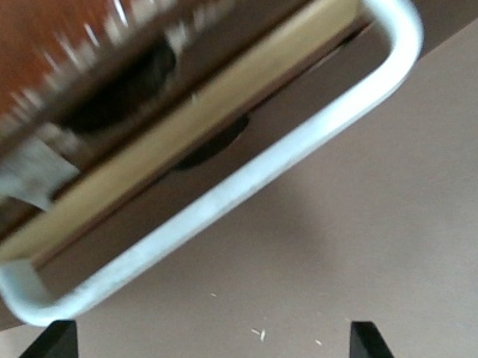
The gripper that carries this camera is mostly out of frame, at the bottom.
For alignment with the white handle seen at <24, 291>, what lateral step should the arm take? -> 7 cm left, approximately.
